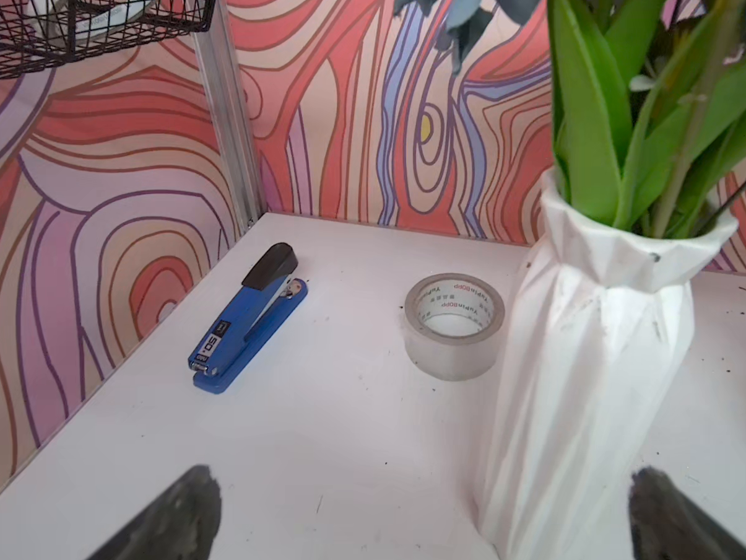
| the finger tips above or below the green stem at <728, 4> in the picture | Below |
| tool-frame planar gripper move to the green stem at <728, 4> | Right 7 centimetres, then up 9 centimetres |
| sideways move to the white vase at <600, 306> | Right 7 centimetres |
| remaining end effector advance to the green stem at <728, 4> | 4 centimetres |
